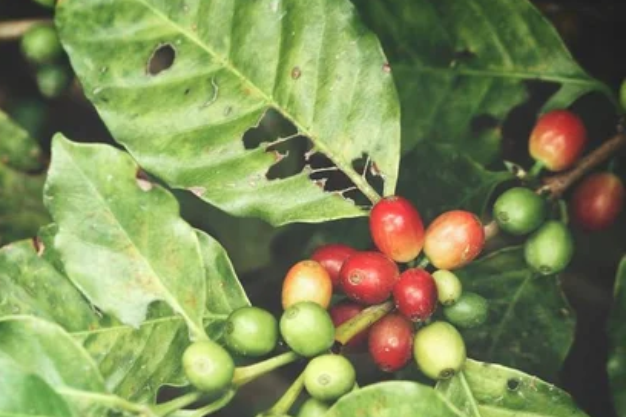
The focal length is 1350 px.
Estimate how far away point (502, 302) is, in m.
0.357
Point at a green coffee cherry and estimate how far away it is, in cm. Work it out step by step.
Pixel: (439, 350)
Edges: (431, 324), (447, 377)
Apparent span = sqrt((447 - 431)^2 + (377 - 324)^2) = 55 px
Actual span: about 1.3 cm
Depth = focal length * actual span / apparent span = 1350 * 1.3 / 55 = 31.9 cm
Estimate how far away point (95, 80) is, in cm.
33.2
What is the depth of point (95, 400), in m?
0.293
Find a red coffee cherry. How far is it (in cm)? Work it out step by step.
Pixel: (396, 229)
Edges: (384, 198), (410, 259)
Apparent span = sqrt((410 - 384)^2 + (259 - 198)^2) = 66 px
Actual span: about 1.5 cm
Depth = focal length * actual span / apparent span = 1350 * 1.5 / 66 = 30.7 cm
